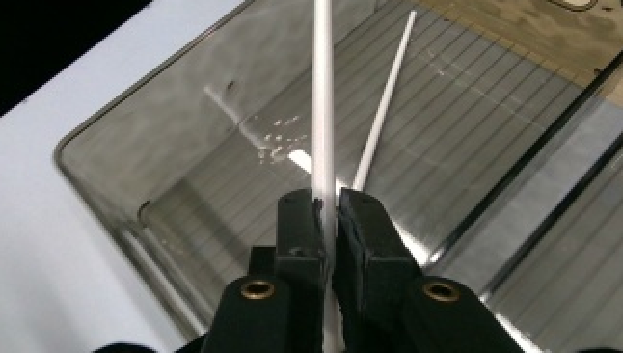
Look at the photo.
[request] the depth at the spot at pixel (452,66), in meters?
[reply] 0.271 m.
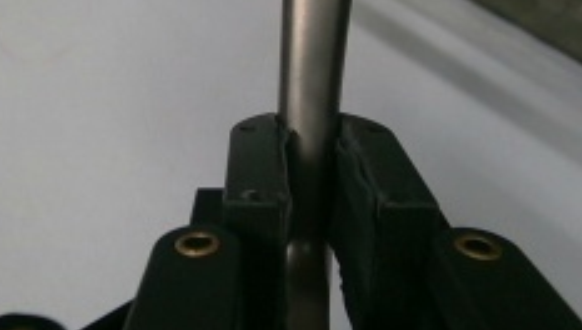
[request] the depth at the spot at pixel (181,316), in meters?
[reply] 0.057 m.
